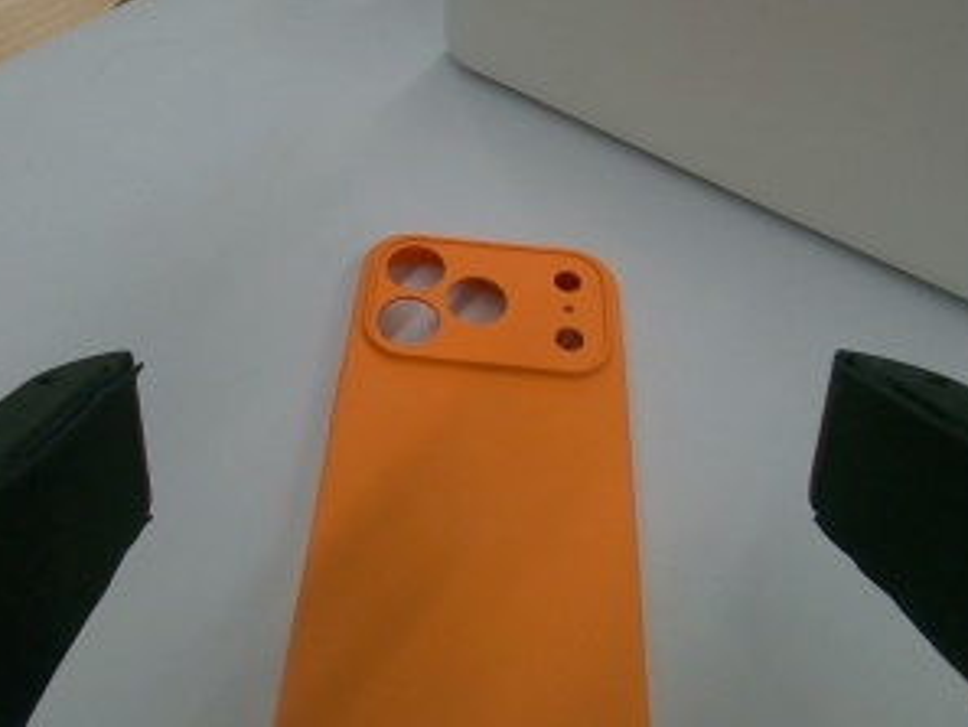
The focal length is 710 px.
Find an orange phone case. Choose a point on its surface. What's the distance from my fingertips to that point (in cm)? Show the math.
Where the fingertips would meet: at (465, 383), depth ≈ 11.4 cm
Orange phone case: at (467, 624), depth ≈ 15.1 cm
Forward = object depth − fingertip depth = 15.1 − 11.4 = 3.7 cm
Right of the fingertips ≈ 0.4 cm
Down from the fingertips ≈ 5.4 cm
Distance = √(forward² + right² + down²) = √(3.7² + 0.4² + 5.4²) = 6.6 cm
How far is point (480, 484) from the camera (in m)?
0.168
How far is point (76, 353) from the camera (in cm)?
20.0
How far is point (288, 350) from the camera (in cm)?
20.2
